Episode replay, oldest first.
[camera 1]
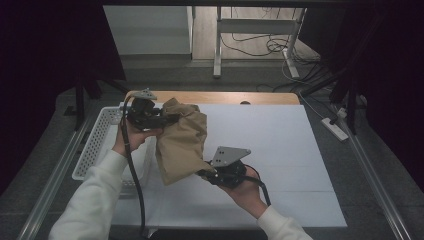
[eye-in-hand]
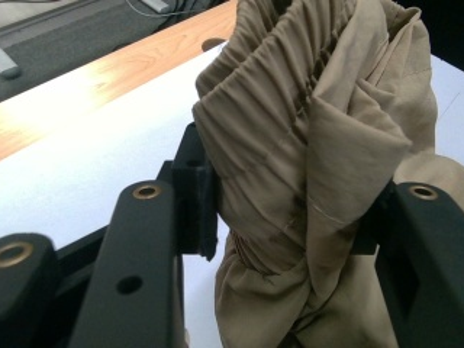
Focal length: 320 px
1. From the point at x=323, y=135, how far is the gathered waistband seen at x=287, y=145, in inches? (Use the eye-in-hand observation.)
0.4 inches.
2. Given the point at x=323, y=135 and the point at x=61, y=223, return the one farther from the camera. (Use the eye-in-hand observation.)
The point at x=61, y=223.
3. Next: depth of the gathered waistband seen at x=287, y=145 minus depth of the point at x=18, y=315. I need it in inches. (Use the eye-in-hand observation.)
1.1 inches.
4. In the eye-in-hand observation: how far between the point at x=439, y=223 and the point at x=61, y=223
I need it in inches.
11.6 inches.
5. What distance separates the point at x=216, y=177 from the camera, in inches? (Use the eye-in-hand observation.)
3.6 inches.
